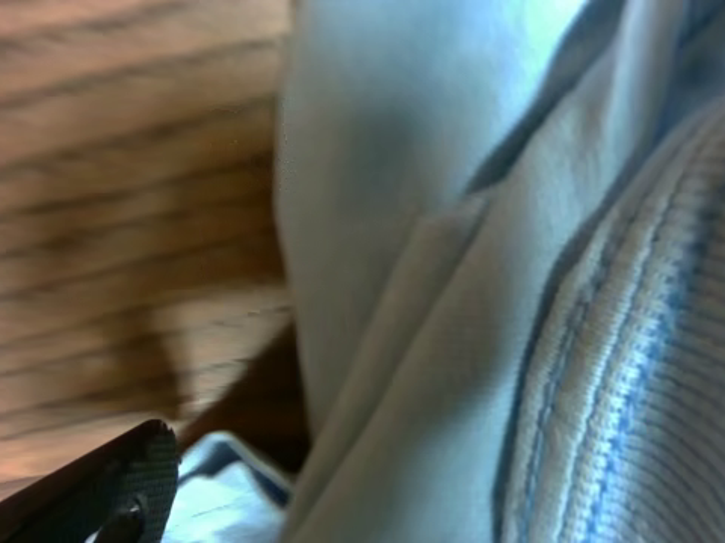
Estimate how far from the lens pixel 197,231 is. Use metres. 0.097
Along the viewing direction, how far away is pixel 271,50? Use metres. 0.090
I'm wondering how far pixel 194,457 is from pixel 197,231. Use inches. 1.9
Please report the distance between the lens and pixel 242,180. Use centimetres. 9.5
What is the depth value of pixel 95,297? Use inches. 3.8
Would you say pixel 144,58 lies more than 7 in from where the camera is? No
